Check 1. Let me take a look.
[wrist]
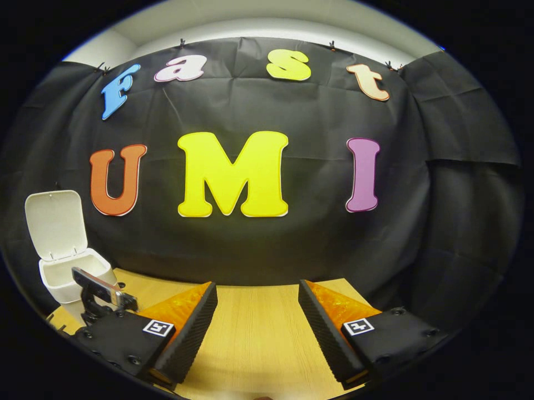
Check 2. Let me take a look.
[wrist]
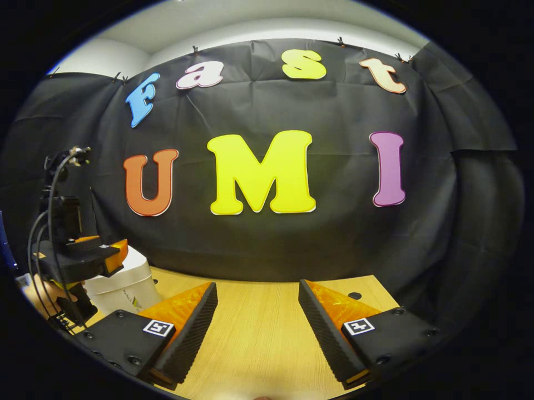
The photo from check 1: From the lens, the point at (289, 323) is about 16.5 in away.
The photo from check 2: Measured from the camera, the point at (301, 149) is 23.8 in away.
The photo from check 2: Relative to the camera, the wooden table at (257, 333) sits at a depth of 14.4 in.
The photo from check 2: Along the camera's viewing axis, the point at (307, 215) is 24.3 in out.
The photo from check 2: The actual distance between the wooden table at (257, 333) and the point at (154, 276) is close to 23.5 in.
